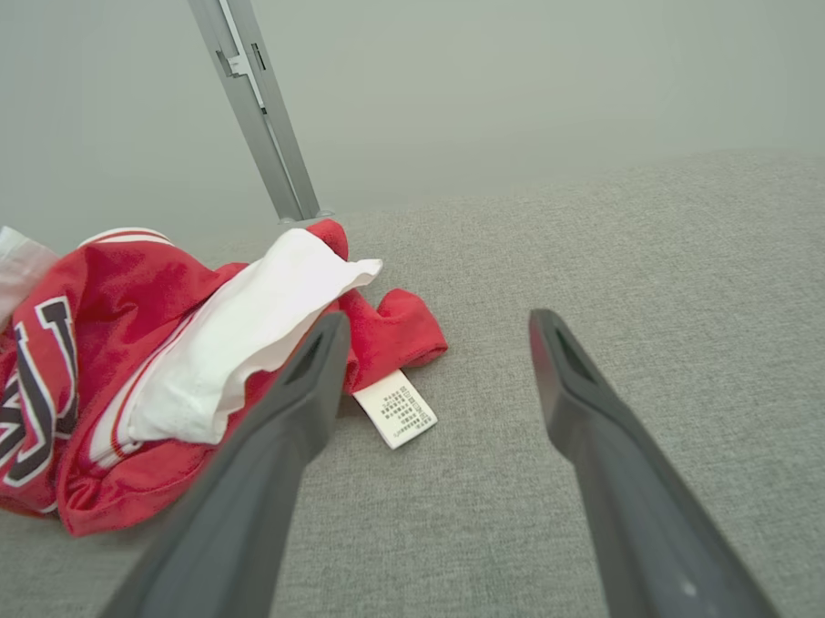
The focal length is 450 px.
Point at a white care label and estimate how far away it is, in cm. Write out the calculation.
Pixel: (392, 402)
Opposite edges: (378, 382), (415, 435)
Size in the image = sqrt((415 - 378)**2 + (435 - 382)**2) = 65 px
Actual size ~ 2.9 cm
Depth = focal length * actual size / size in the image = 450 * 2.9 / 65 = 20.1 cm
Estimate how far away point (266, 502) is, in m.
0.065
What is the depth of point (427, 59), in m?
0.628
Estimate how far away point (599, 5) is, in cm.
60.0
